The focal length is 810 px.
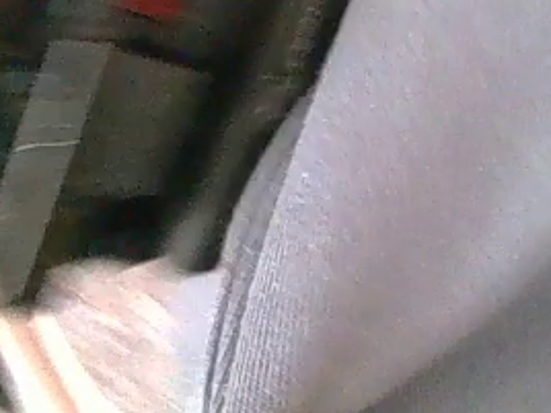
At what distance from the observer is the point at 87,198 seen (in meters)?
0.137

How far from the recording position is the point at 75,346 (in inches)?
12.30

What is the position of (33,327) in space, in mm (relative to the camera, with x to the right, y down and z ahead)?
(-100, 50, 329)

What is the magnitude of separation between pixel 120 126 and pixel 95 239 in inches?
0.88

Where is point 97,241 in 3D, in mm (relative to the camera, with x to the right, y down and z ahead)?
(-32, 6, 144)

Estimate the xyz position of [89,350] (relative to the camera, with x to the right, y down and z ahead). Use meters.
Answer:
(-0.072, 0.055, 0.307)

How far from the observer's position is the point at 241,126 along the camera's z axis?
5.78 inches

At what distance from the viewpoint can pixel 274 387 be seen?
0.305ft

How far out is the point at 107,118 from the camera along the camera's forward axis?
0.132 meters

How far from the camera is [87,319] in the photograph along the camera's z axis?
31.1 cm

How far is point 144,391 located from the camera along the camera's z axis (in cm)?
28.7

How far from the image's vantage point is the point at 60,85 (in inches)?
5.04

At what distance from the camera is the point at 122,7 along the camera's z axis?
128 millimetres

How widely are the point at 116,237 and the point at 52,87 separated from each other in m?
0.032
